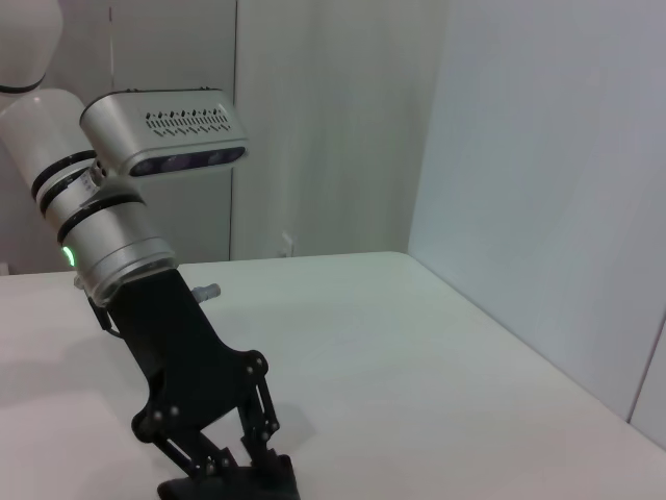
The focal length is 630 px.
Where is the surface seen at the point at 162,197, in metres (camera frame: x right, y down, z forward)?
(-0.484, -0.149, 1.729)

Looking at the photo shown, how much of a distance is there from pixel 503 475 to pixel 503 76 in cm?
40.0

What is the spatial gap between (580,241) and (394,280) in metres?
0.23

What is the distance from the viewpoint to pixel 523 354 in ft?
2.07

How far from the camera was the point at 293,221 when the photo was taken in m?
1.49

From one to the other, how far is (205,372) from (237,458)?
12.8cm

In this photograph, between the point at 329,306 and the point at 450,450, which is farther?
the point at 329,306

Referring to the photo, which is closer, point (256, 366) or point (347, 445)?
point (256, 366)

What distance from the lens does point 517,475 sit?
0.47 metres

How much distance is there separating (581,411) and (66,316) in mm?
475

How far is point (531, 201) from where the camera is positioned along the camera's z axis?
0.64m

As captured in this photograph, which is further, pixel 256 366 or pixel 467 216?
pixel 467 216

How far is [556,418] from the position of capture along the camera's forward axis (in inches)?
21.29

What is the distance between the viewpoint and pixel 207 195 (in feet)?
5.77

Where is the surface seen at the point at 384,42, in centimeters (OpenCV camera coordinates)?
(7.9, -36.9, 111.6)

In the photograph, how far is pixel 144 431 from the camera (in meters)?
0.33

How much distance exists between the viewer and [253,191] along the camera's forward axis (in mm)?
1699

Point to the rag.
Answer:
(245,488)
